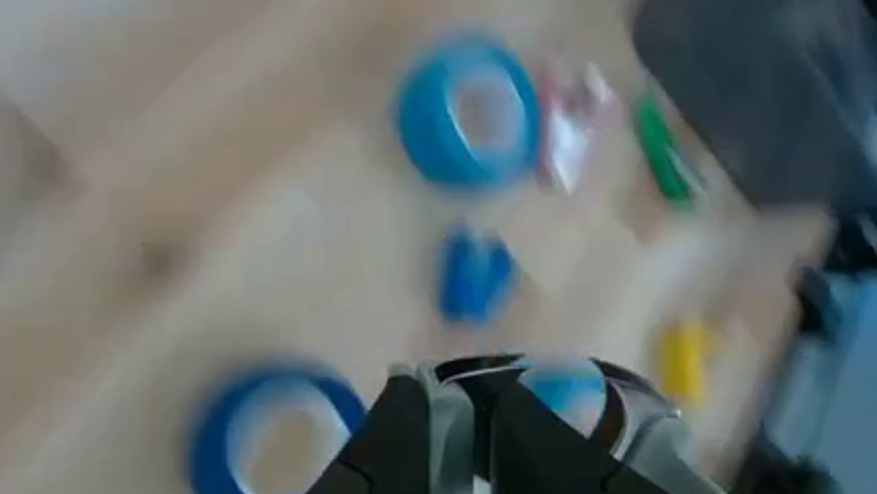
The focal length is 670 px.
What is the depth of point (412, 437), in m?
0.081
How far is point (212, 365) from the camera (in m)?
0.235
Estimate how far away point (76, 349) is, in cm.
21.1
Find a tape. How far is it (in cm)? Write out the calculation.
Position in the image: (470, 109)
Endpoints: (450, 42), (486, 187)
Size in pixels = sqrt((486 - 450)**2 + (187 - 42)**2) = 149 px
Physical size ~ 6.2 cm
Depth = focal length * physical size / size in pixels = 670 * 6.2 / 149 = 27.9 cm
